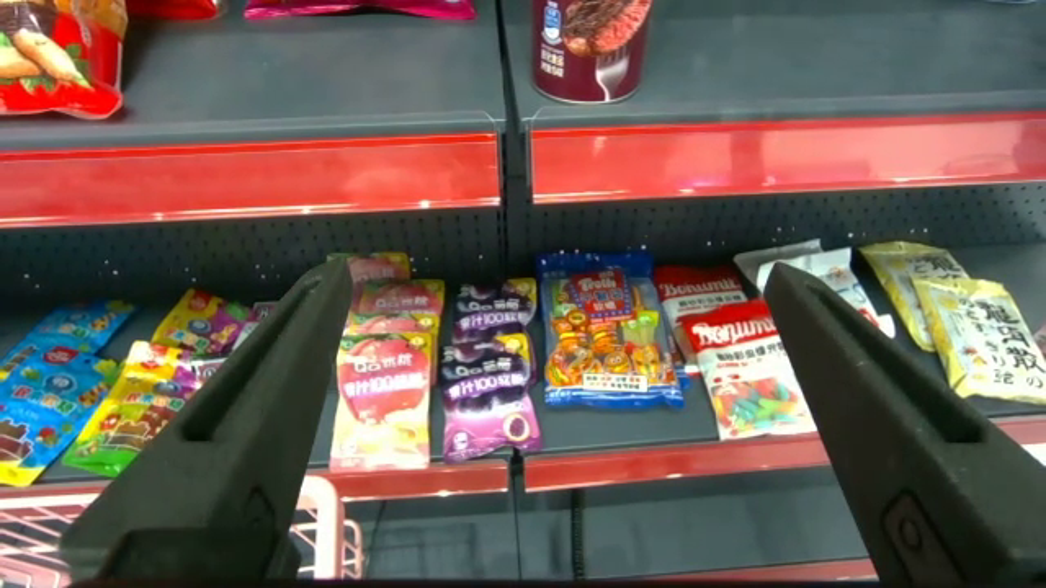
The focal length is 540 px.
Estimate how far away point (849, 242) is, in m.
0.844
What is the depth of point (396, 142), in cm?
32.0
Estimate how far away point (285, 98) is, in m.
0.341
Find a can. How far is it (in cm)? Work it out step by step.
Position in the image: (590, 31)
Endpoints: (533, 51), (644, 51)
Span in pixels = 644 - 533 = 111 px
True span: about 6.6 cm
Distance = focal length * true span / span in pixels = 540 * 6.6 / 111 = 32.1 cm
